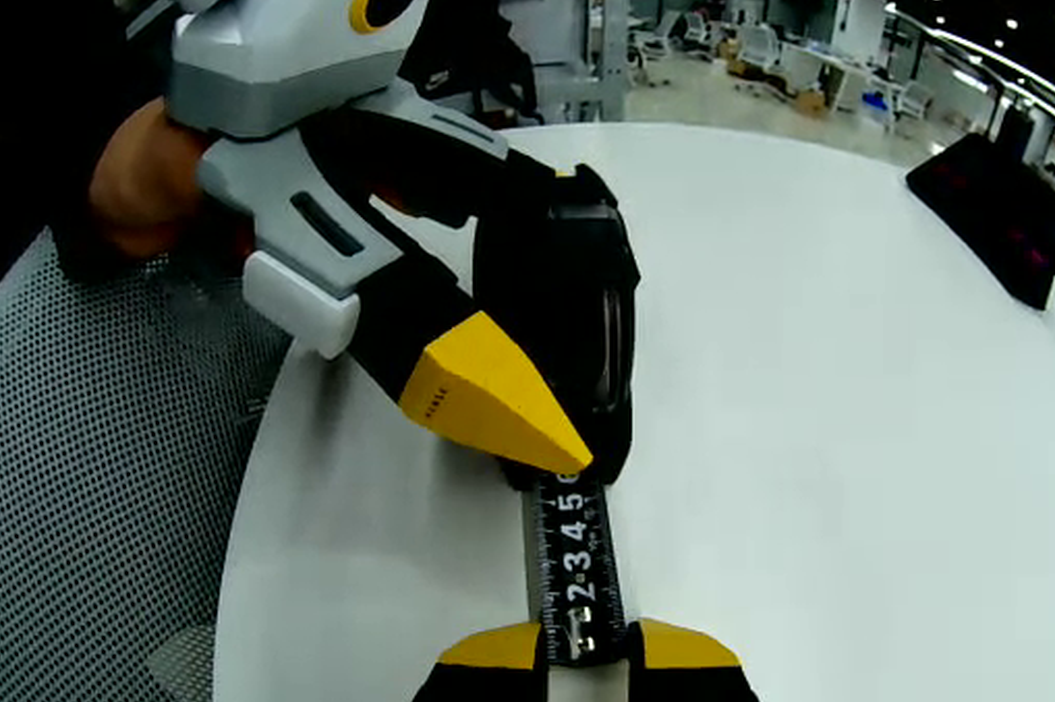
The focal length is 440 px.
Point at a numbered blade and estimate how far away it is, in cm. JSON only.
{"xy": [581, 613], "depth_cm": 10.8}
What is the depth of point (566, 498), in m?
0.139
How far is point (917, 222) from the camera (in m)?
0.323
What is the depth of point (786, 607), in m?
0.130
